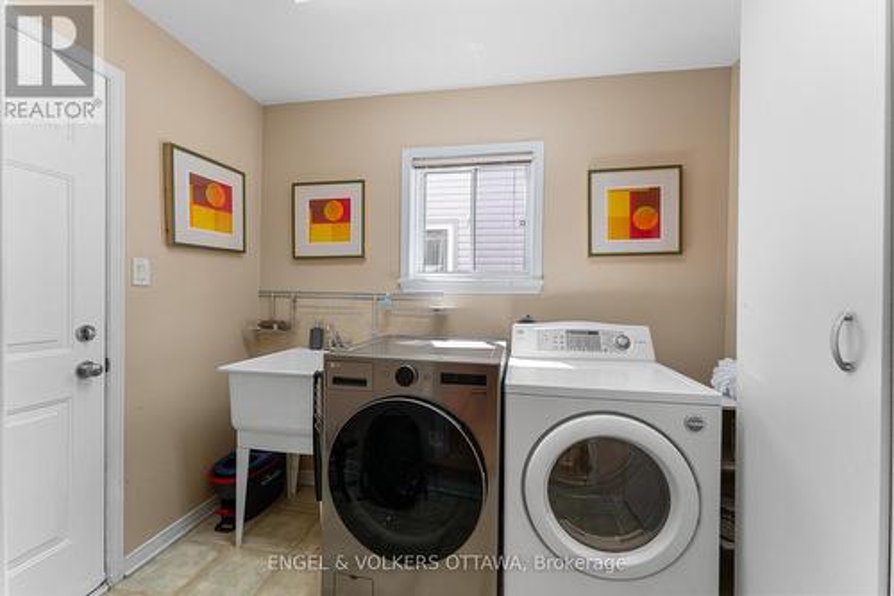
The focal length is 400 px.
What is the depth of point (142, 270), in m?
1.739
